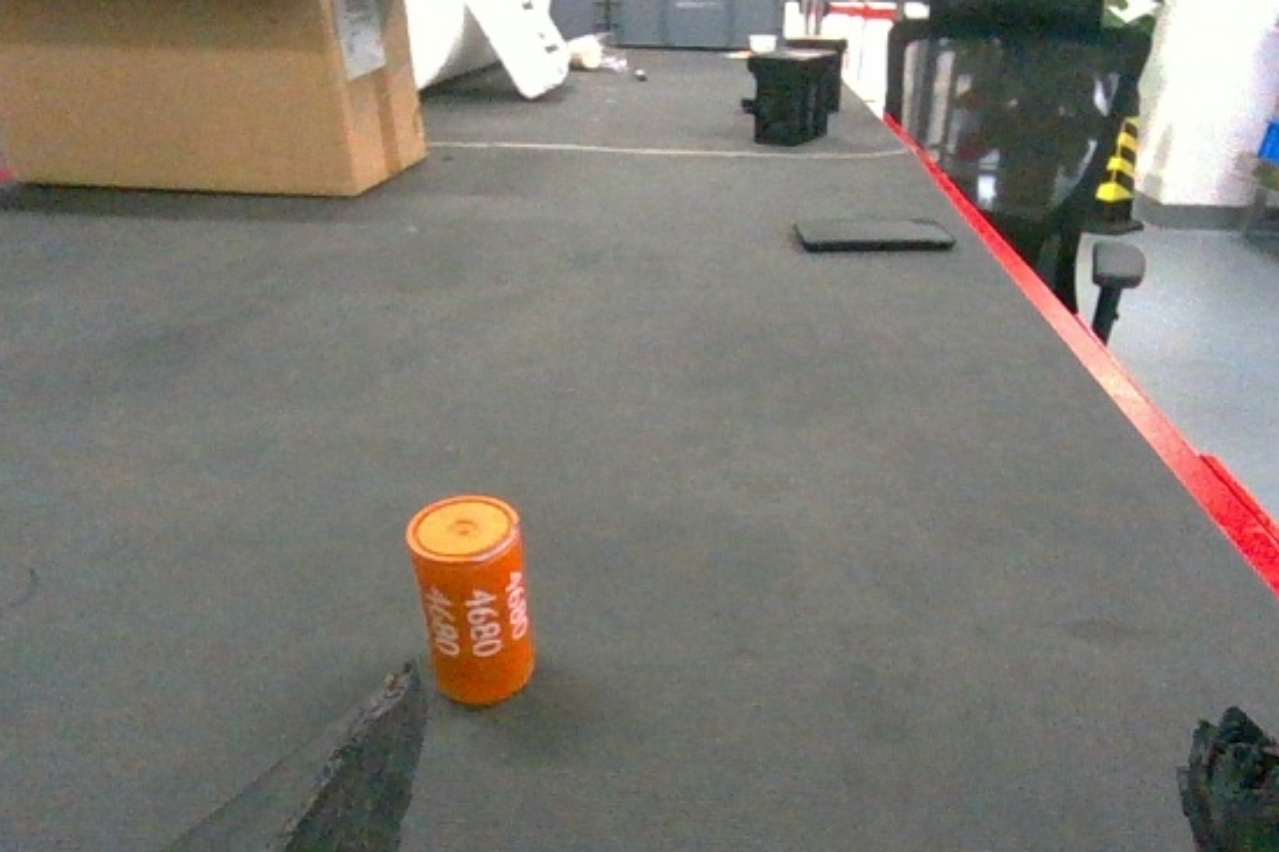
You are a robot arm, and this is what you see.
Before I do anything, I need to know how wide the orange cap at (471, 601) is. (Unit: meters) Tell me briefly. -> From the image, the width of the orange cap at (471, 601) is estimated at 0.04m.
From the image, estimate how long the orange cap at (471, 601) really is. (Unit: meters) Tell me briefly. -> At full length, the orange cap at (471, 601) measures close to 0.09m.
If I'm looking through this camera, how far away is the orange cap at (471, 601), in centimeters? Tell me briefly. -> The z-distance from the camera to the orange cap at (471, 601) is 37cm.
